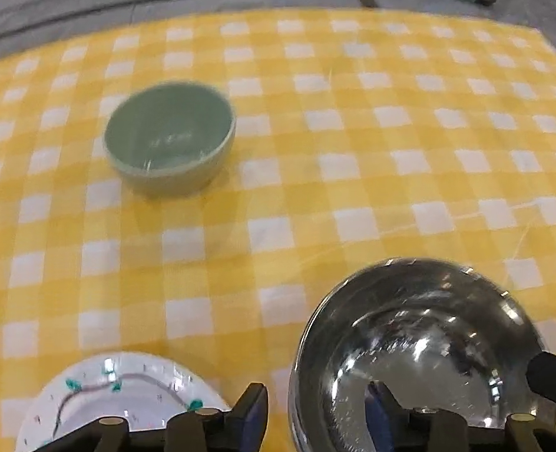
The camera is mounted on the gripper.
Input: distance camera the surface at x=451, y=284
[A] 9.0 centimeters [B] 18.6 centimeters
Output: [B] 18.6 centimeters
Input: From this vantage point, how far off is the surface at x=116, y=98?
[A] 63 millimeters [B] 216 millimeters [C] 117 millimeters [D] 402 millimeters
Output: [D] 402 millimeters
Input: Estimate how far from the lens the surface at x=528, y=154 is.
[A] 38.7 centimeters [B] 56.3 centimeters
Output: [A] 38.7 centimeters
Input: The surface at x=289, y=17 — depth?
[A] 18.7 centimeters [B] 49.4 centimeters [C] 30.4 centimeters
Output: [B] 49.4 centimeters
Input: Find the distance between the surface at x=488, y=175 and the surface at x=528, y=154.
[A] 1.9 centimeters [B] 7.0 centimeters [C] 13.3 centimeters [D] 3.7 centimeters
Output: [B] 7.0 centimeters
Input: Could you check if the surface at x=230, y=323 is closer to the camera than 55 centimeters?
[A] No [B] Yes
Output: [B] Yes
